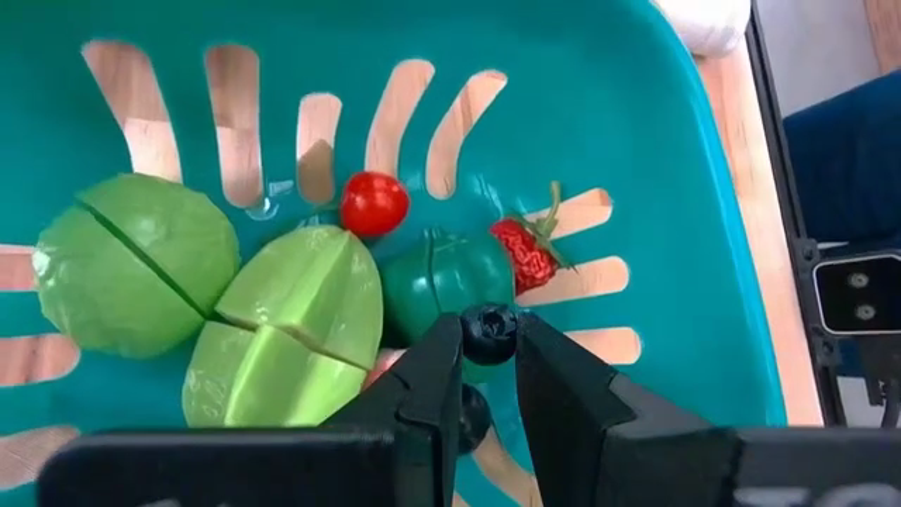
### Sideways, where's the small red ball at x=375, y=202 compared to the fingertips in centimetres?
left: 3.9

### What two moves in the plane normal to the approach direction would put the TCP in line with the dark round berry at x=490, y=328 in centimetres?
left: 0.2 / up: 0.5

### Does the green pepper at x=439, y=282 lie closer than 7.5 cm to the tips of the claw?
Yep

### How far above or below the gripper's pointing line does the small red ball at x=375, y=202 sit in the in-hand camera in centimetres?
up: 1.8

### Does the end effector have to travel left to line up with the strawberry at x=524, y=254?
Nope

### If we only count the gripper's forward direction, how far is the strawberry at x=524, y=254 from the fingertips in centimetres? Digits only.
6.5

